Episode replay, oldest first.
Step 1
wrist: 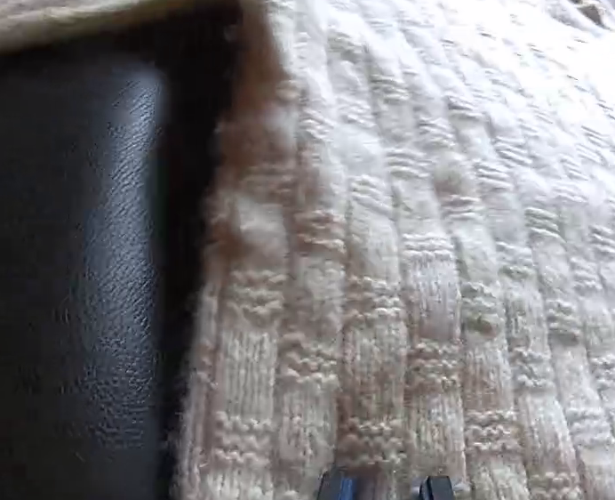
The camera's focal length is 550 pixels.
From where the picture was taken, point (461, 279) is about 14.4 centimetres away.
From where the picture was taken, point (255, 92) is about 17.4 centimetres away.
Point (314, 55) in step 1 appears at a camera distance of 18.9 centimetres.
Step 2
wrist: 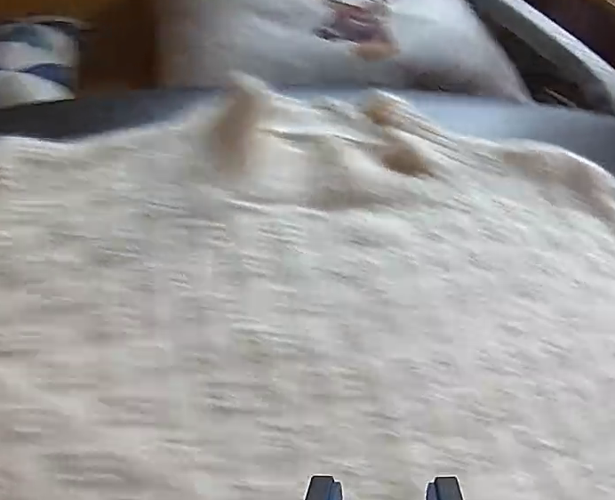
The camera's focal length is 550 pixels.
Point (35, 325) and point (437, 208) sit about 19.3 centimetres from each other.
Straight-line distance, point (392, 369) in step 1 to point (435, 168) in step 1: 7.4 centimetres.
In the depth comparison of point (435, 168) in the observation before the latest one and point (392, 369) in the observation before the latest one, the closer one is point (392, 369) in the observation before the latest one.
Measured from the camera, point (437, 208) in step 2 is 27.3 centimetres away.
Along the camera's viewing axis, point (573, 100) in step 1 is 23.9 centimetres out.
